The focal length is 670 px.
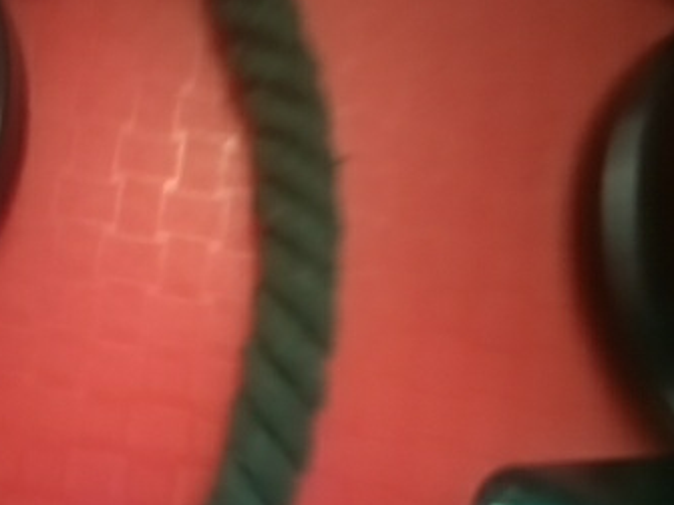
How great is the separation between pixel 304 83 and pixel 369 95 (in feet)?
0.038

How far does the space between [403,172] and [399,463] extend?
0.049 metres

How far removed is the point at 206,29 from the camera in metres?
0.117

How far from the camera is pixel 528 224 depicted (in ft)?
0.392

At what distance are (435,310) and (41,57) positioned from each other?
0.260 feet

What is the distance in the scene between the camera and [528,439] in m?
0.112

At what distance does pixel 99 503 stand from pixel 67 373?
2.2cm

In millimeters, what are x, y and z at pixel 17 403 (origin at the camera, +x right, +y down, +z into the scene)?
(-50, 24, 98)

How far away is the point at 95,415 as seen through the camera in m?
0.100

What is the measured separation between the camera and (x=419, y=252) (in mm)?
115

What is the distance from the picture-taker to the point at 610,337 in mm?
118

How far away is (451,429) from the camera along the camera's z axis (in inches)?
4.33

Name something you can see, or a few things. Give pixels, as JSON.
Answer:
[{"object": "rope", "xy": [266, 383]}]

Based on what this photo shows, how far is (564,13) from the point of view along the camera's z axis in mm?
129

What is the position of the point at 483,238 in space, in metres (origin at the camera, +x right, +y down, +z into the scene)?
(0.025, -0.002, 0.118)
